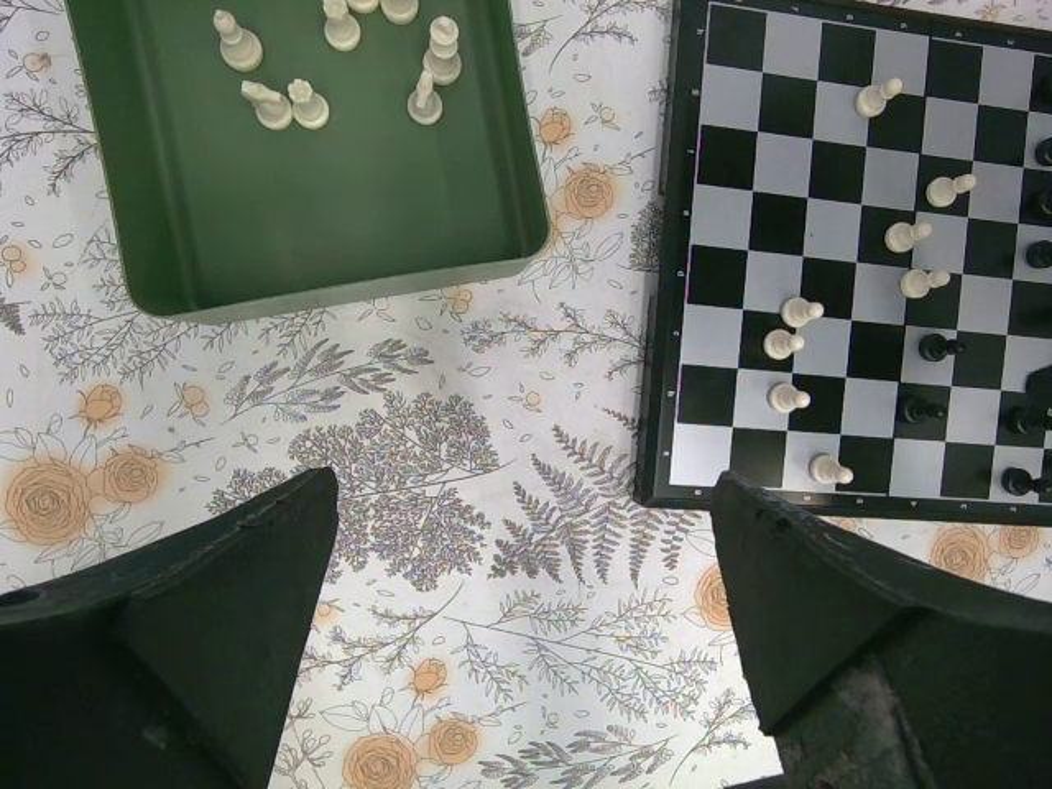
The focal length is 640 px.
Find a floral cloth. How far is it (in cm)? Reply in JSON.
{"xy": [523, 628], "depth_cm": 35.3}
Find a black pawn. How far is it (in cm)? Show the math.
Position in the image: (932, 346)
Edges: (919, 347), (964, 347)
Apparent size = 964 - 919 = 45 px
Actual size ≈ 2.3 cm
Distance = focal length · actual size / apparent size = 640 · 2.3 / 45 = 32.7 cm
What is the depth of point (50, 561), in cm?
32.2
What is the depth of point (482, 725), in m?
0.352
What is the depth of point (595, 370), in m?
0.351
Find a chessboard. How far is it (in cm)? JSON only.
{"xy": [786, 184], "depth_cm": 34.3}
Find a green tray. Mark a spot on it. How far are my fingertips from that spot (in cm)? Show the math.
Where the fingertips would meet: pixel (520, 483), depth ≈ 14.9 cm
Green tray: pixel (247, 221), depth ≈ 32.4 cm
Forward = object depth - fingertip depth = 32.4 - 14.9 = 17.5 cm
Right of the fingertips ≈ -14.1 cm
Down from the fingertips ≈ -11.1 cm
Straight-line distance = √(forward² + right² + down²) = √(17.5² + (-14.1)² + (-11.1)²) = 25.1 cm
